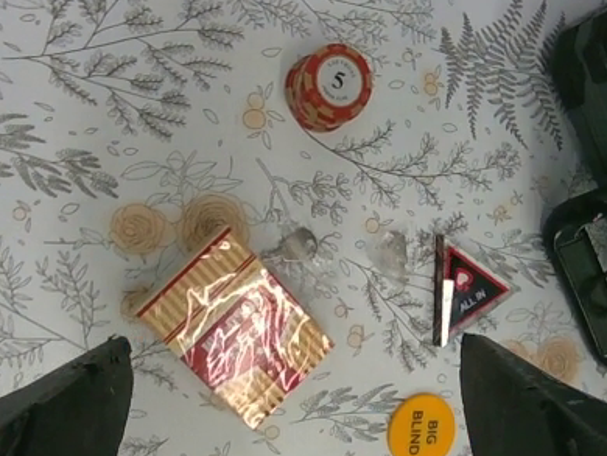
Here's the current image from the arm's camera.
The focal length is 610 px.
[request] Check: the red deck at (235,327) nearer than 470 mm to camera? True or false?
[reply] True
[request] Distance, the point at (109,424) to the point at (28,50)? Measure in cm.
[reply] 23.2 cm
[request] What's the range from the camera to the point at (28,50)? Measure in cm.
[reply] 30.0 cm
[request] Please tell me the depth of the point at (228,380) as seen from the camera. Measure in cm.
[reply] 31.3 cm
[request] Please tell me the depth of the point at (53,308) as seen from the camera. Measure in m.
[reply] 0.302 m
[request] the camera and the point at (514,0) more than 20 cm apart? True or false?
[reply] True
